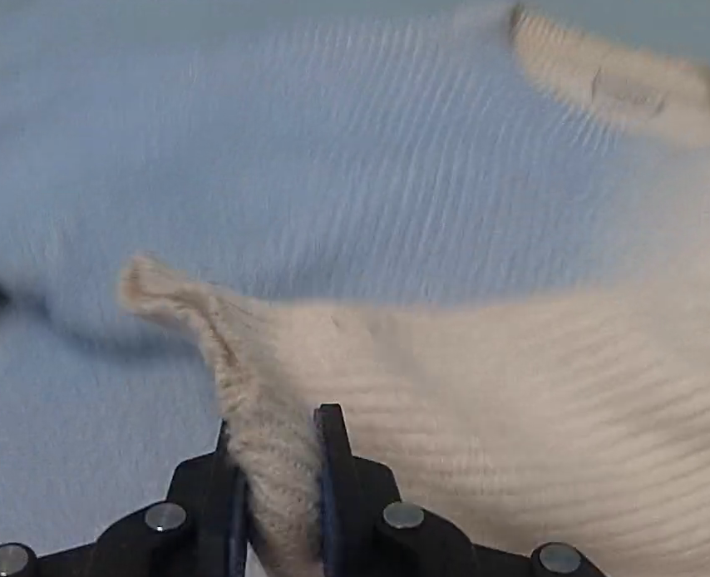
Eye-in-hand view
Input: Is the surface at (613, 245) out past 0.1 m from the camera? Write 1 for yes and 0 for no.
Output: 1
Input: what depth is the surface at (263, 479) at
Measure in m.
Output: 0.088 m
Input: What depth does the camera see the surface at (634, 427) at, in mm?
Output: 139 mm
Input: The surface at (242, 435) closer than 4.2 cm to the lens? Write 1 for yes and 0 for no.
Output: 0
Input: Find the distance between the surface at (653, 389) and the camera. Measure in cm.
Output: 14.5 cm
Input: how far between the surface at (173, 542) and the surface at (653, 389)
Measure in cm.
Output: 14.7 cm
